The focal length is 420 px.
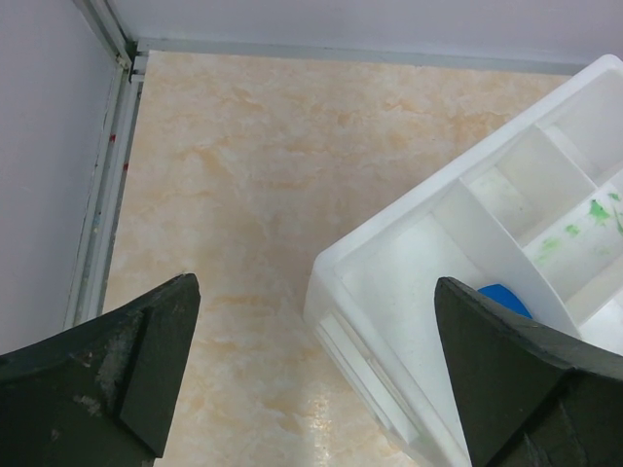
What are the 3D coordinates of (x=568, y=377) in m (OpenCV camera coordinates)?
(0.044, 0.025, 0.071)

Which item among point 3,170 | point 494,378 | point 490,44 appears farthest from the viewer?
point 490,44

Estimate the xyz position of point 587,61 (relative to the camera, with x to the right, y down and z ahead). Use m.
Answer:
(0.390, -0.243, 0.586)

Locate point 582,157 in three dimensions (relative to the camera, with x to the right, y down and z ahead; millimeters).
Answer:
(197, -56, 302)

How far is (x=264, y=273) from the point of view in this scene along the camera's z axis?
478mm

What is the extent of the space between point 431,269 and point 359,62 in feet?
1.27

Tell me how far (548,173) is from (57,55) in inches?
20.07

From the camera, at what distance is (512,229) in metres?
0.29

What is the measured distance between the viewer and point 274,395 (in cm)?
44.1

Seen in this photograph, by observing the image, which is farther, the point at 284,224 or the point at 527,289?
the point at 284,224

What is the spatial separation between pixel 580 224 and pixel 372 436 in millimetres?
289

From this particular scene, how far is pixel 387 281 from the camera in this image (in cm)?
27.2

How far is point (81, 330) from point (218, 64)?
529 millimetres

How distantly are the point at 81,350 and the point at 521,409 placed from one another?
8.9cm

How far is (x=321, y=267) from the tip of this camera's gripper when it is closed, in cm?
6.6

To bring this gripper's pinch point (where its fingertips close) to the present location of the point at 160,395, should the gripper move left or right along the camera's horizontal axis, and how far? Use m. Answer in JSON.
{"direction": "left", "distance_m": 0.042}

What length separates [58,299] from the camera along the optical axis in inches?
19.64

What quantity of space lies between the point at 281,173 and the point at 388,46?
0.789 feet

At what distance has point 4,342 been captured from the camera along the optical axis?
0.41m

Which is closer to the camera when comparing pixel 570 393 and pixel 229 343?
pixel 570 393

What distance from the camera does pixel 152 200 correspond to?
499mm

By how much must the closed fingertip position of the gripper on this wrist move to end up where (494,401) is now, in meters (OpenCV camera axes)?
(0.043, 0.021, -0.050)

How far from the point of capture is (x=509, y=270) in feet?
0.81

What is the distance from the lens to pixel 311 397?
1.451ft

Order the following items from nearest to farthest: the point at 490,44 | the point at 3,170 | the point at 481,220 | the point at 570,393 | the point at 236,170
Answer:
the point at 570,393, the point at 481,220, the point at 3,170, the point at 236,170, the point at 490,44

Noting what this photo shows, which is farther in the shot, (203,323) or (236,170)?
(236,170)

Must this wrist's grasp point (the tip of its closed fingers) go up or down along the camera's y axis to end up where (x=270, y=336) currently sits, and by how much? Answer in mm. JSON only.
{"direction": "down", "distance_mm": 92}
